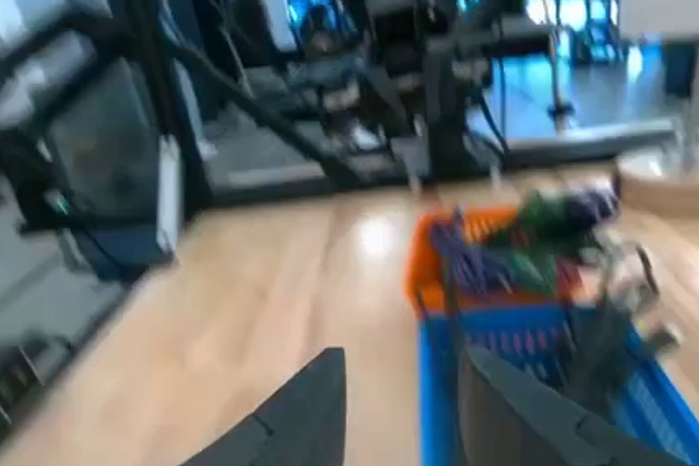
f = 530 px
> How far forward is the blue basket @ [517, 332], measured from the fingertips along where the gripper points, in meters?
~0.187 m
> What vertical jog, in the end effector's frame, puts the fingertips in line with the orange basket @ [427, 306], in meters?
0.080 m down
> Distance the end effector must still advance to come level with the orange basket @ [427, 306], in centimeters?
~21.4 cm
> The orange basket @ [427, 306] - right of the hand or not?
yes
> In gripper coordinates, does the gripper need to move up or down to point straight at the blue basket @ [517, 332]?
down
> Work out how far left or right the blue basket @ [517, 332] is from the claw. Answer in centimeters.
8.5 cm right
